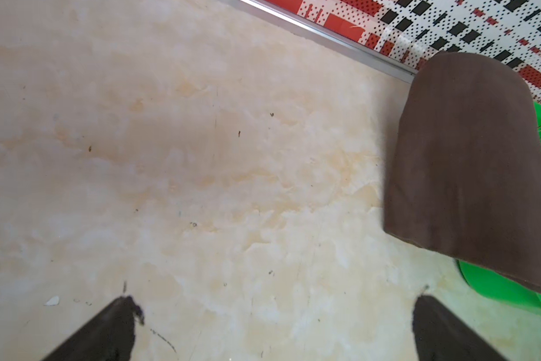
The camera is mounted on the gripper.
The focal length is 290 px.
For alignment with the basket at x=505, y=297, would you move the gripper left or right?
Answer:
right
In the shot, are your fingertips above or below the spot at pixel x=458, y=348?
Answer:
above
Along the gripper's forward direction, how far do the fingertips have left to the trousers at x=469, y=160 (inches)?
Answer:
8.3 inches
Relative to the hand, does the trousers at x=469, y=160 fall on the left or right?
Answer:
right
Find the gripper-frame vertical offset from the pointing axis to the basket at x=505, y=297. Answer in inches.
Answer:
7.6 inches down
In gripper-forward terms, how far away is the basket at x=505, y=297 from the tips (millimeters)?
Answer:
153 millimeters
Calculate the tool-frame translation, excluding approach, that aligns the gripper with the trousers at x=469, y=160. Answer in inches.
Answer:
8.4 inches to the right, then 2.6 inches down
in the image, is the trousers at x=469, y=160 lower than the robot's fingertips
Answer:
no
